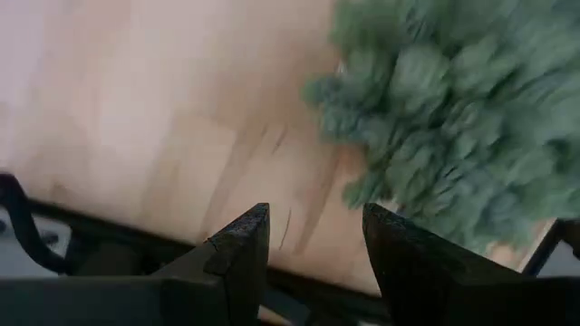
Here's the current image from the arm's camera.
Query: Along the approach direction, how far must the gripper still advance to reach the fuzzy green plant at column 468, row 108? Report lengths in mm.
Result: 58
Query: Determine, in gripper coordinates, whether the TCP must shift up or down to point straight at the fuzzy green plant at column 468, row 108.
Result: up
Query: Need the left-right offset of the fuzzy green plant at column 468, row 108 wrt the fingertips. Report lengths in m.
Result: right: 0.082
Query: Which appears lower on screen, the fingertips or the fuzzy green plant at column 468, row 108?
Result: the fingertips
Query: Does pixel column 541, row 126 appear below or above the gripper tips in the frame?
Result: above
